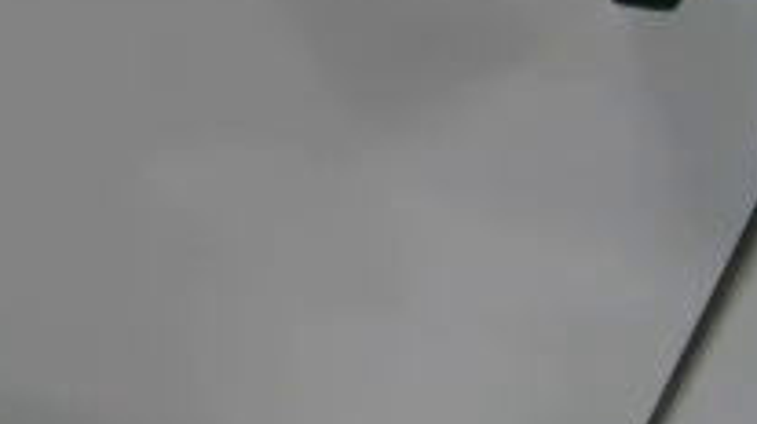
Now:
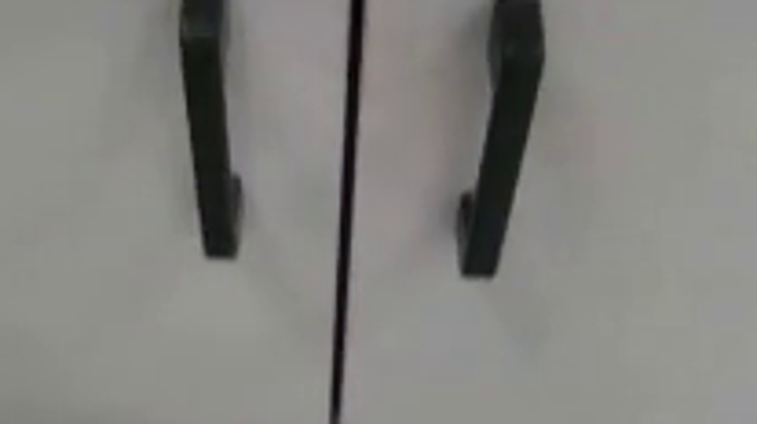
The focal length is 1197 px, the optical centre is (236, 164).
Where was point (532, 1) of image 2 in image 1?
out of view
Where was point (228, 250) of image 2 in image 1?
out of view
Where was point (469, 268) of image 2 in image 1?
out of view
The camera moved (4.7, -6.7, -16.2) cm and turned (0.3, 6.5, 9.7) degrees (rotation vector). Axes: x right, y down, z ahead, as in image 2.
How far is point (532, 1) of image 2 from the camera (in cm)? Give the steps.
Match in image 1: out of view, so can't triangulate
Depth ≈ 31.0 cm
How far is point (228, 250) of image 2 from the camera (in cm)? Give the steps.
Match in image 1: out of view, so can't triangulate
Depth ≈ 37.8 cm
